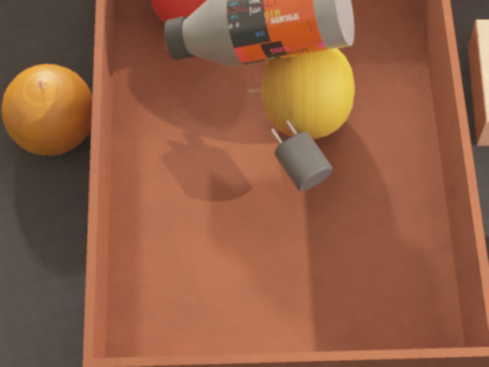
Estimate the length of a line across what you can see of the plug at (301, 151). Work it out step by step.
Real size ≈ 2.9 cm
Endpoints: (281, 165), (315, 143)
Size in pixels = √((315 - 281)² + (165 - 143)²) = 40 px
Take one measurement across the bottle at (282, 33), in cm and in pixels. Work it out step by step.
Real size ≈ 13.5 cm
Endpoints: (164, 33), (354, 33)
Size in pixels = 354 - 164 = 190 px
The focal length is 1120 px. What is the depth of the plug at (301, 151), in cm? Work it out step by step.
Distance = focal length · real size / size in pixels = 1120 · 2.9 / 40 = 81.2 cm
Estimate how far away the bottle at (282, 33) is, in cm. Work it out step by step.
Distance = focal length · real size / size in pixels = 1120 · 13.5 / 190 = 79.6 cm
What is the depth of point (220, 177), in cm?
83.5
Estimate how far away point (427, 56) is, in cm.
88.5
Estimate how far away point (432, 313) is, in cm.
78.5
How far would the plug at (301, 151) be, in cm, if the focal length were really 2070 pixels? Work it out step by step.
Distance = focal length · real size / size in pixels = 2070 · 2.9 / 40 = 150.1 cm
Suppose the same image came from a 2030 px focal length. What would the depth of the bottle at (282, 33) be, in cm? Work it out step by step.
Distance = focal length · real size / size in pixels = 2030 · 13.5 / 190 = 144.2 cm
